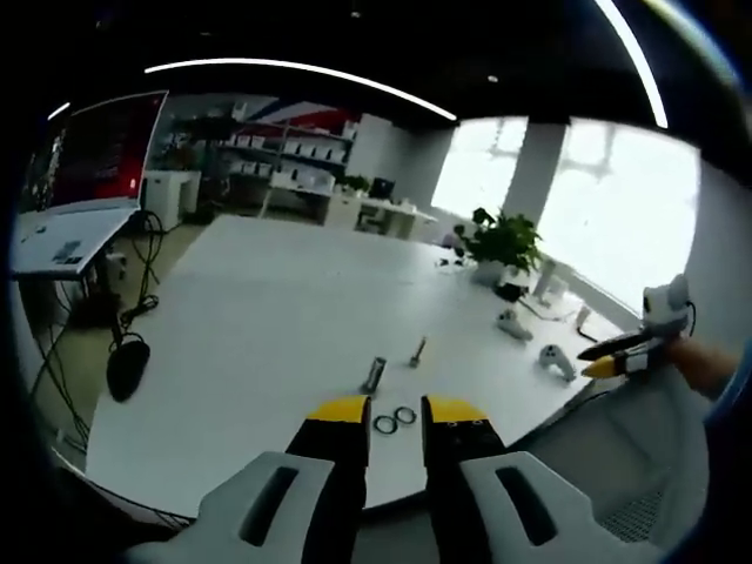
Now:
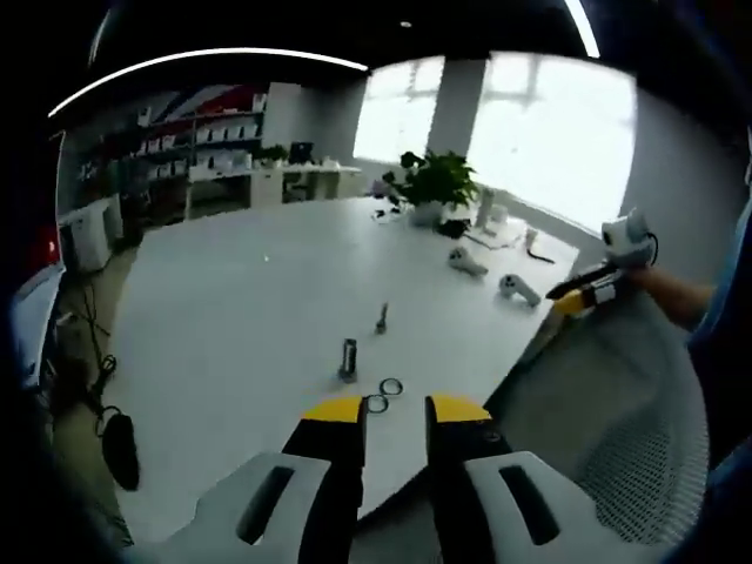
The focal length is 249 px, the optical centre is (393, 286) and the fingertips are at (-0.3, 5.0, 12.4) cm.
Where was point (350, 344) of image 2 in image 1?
[379, 363]
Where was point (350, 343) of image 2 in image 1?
[379, 362]
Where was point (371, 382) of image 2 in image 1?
[389, 405]
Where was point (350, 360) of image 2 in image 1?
[375, 377]
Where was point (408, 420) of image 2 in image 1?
[412, 444]
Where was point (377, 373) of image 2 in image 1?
[398, 399]
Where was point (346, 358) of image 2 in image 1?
[371, 375]
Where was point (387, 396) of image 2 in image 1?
[399, 421]
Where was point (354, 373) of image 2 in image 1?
[375, 390]
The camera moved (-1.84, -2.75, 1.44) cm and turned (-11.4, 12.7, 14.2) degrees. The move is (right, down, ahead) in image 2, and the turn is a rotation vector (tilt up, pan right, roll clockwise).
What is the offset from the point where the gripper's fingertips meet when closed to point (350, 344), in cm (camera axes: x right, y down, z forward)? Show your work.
Same point in image 1: (379, 363)
Lens distortion: small
Without the rotation = (379, 363) rotated by (11.4, -12.7, -14.2) degrees = (338, 321)
Disparity in y = 321 - 344 = -23 px
Pixels from centre = 321 - 286 = 35 px
Depth = (focal length × move down - pixels from centre × move ahead) / disparity = (249 × (-2.75) - 35 × 1.44) / (-23) = (-684.75 - 50.4) / (-23) = -735.15 / (-23) = 32.0 cm
Right of the camera ≈ -5.6 cm
Down from the camera ≈ 7.7 cm
Offset = (right, down, depth) - fingertips = (-5.6, 7.7, 32.0) - (-0.3, 5.0, 12.4) = (-5.3, 2.7, 19.6) cm
Between the fingers? no
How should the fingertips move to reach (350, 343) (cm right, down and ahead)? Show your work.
Same point in image 1: (379, 362)
Lens distortion: small
Without the rotation = (379, 362) rotated by (11.4, -12.7, -14.2) degrees = (337, 320)
Disparity in y = 320 - 343 = -23 px
Pixels from centre = 320 - 286 = 34 px
Depth = (focal length × move down - pixels from centre × move ahead) / disparity = (249 × (-2.75) - 34 × 1.44) / (-23) = (-684.75 - 48.96) / (-23) = -733.71 / (-23) = 31.9 cm
Right of the camera ≈ -5.6 cm
Down from the camera ≈ 7.5 cm
Offset = (right, down, depth) - fingertips = (-5.6, 7.5, 31.9) - (-0.3, 5.0, 12.4) = (-5.3, 2.5, 19.5) cm
Between the fingers? no
